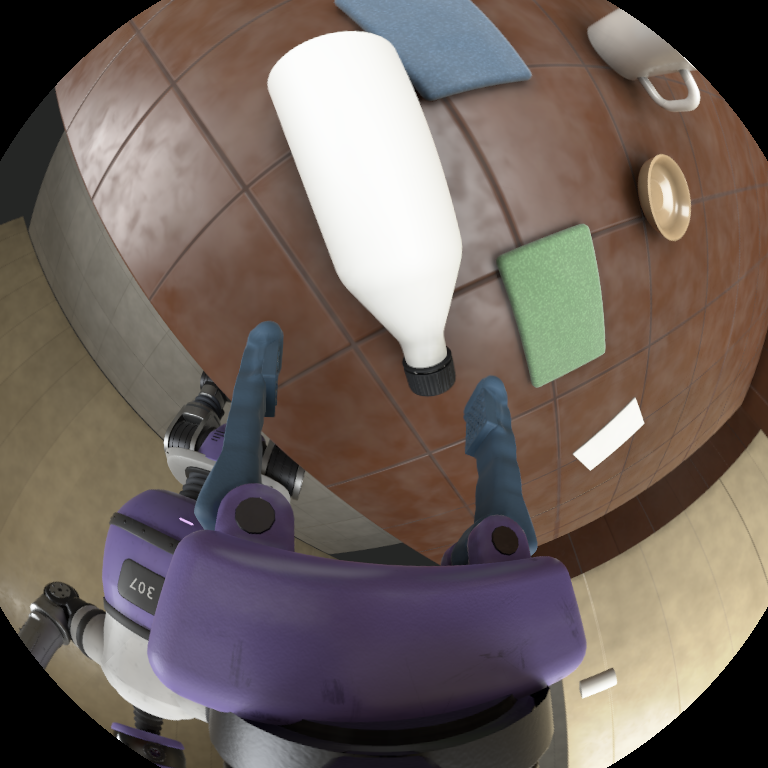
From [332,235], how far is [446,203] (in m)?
0.06

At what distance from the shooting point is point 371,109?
0.07 m

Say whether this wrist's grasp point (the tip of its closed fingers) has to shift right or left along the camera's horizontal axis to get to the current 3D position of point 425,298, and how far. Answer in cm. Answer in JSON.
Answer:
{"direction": "right", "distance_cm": 2.2}

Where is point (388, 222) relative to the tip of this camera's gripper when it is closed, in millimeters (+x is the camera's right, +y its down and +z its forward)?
(3, -61, -38)

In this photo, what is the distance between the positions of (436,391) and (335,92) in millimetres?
175

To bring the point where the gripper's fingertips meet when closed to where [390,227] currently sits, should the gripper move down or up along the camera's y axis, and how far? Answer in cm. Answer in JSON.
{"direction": "up", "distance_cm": 5.9}

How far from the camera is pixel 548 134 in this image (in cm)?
10.6

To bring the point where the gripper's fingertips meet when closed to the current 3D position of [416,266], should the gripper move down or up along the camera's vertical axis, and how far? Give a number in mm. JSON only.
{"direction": "up", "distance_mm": 45}

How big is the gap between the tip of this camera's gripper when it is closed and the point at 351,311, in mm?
79

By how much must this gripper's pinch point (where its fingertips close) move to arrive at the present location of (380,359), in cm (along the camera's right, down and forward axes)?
(-0.2, -1.3, 8.3)

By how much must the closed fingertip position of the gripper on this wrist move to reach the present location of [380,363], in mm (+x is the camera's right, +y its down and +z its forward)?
(-2, -10, 85)

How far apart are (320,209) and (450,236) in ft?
0.20

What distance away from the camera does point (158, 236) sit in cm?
14.5

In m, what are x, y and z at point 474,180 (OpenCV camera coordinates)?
(0.061, -0.137, 0.136)

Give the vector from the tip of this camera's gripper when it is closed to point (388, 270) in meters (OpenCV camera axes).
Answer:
(0.003, -0.043, -0.025)

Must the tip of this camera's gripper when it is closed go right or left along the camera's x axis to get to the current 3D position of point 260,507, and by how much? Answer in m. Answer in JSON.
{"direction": "left", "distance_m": 0.026}

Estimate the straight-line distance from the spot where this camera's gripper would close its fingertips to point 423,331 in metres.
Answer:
0.03

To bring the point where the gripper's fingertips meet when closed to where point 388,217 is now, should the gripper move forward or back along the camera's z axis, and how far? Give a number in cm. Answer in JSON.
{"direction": "back", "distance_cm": 3.9}

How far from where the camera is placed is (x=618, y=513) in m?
0.80

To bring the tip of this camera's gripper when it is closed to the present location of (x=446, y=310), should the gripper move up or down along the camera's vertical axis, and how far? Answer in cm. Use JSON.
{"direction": "up", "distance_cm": 3.4}
